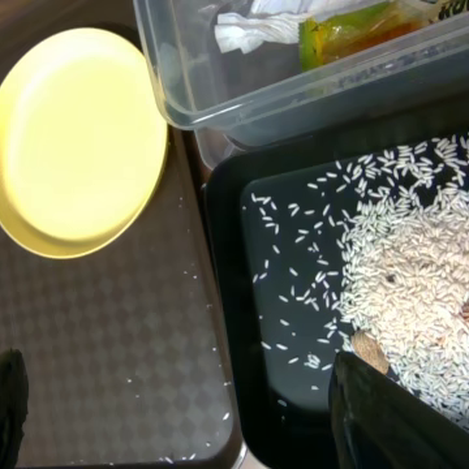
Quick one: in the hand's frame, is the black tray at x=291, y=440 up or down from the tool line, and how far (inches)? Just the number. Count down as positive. 6.4
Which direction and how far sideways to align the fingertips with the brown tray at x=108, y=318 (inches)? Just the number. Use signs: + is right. -2.1
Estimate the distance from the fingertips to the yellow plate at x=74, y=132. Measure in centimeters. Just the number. 30.0
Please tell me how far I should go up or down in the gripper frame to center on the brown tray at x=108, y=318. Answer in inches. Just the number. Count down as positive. 5.1
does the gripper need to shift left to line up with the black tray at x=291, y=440 No
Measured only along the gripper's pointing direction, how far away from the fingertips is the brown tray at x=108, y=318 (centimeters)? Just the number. 20.5
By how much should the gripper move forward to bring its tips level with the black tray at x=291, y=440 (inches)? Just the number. 4.7
